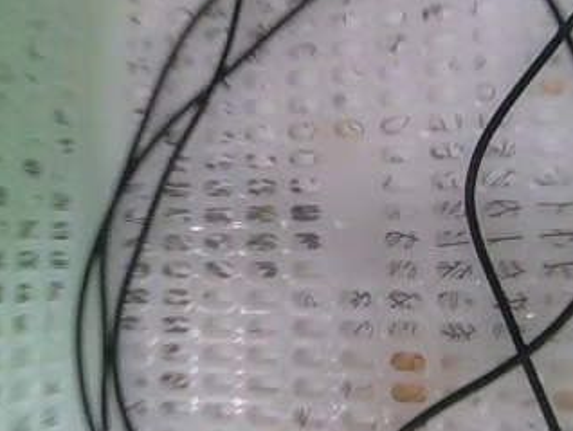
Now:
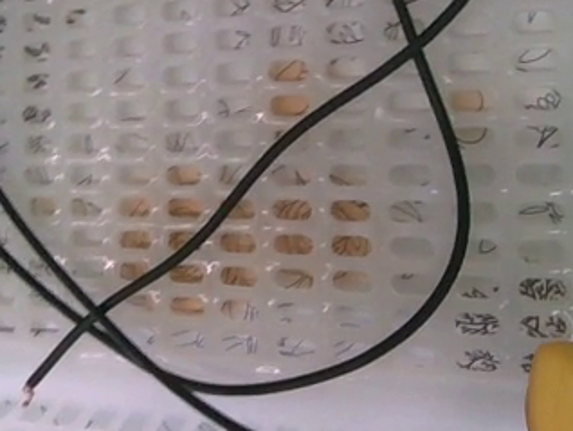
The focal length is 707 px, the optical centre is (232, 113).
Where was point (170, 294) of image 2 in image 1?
out of view
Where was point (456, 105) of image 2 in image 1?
[561, 405]
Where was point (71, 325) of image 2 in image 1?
out of view
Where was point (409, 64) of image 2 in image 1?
[519, 368]
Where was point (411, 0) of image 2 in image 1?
[516, 308]
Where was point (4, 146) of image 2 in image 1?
[142, 408]
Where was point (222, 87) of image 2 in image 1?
[347, 370]
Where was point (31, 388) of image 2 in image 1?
out of view
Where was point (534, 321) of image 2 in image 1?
out of view
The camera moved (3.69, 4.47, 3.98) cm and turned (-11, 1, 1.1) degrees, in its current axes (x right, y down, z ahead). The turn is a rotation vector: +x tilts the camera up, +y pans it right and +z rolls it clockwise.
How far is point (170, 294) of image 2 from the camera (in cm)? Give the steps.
In image 1: out of view, so can't triangulate
Depth ≈ 20.4 cm
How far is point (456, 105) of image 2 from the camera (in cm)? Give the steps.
In image 1: (561, 405)
Lens distortion: small
Without the rotation = (561, 405) rotated by (11, -1, -1.1) degrees = (532, 249)
Parallax in y = 249 - 105 = 144 px
Pixels from centre = 249 - 113 = 136 px
Depth = (focal length * move down - pixels from centre * move ahead) / parallax = (707 * 4.47 - 136 * 3.98) / 144 = (3160.29 - 541.28) / 144 = 2619.01 / 144 = 18.2 cm
